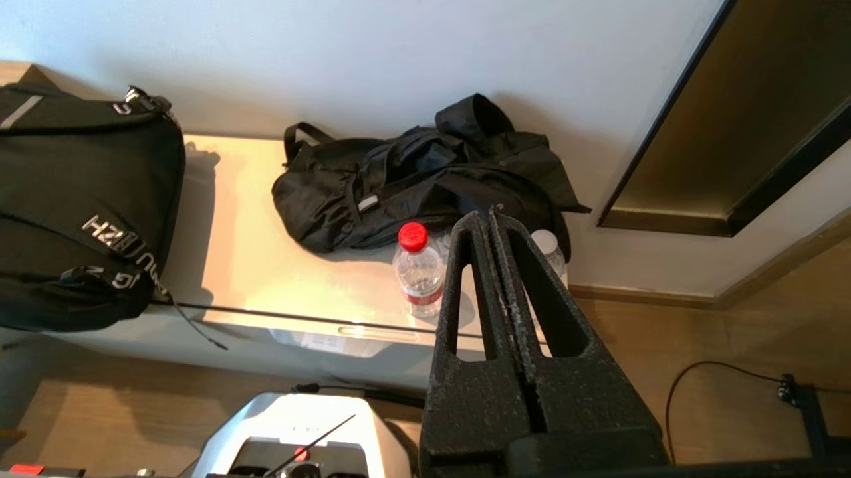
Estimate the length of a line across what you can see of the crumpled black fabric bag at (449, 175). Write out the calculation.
Physical size ≈ 45.9 cm
Opposite edges: (285, 169), (569, 181)
Size in the image = √((569 − 285)² + (181 − 169)²) = 284 px
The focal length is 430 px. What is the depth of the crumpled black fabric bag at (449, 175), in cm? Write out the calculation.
Distance = focal length × physical size / size in the image = 430 × 45.9 / 284 = 69.5 cm
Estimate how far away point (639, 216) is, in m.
0.990
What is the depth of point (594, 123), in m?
0.731
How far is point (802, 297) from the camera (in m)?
1.416
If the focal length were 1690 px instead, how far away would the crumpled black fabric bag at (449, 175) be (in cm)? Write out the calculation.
Distance = focal length × physical size / size in the image = 1690 × 45.9 / 284 = 273.1 cm
